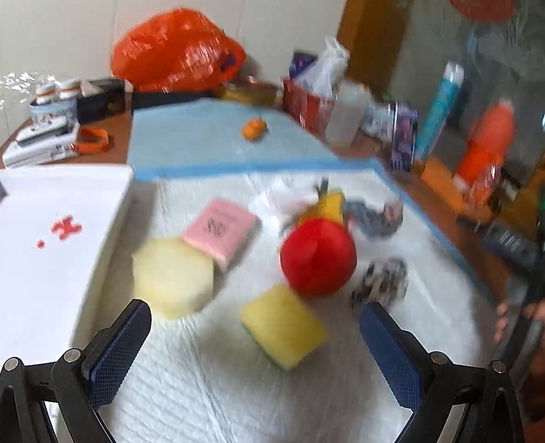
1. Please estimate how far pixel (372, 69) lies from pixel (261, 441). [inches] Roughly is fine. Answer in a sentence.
A straight line from pixel (372, 69) to pixel (261, 441) would be 44 in long.
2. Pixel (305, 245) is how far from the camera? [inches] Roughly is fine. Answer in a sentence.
Judging by eye, pixel (305, 245) is 8 in from the camera.
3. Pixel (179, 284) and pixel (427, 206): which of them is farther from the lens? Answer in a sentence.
In terms of distance to the camera, between pixel (179, 284) and pixel (427, 206) the larger belongs to pixel (427, 206).
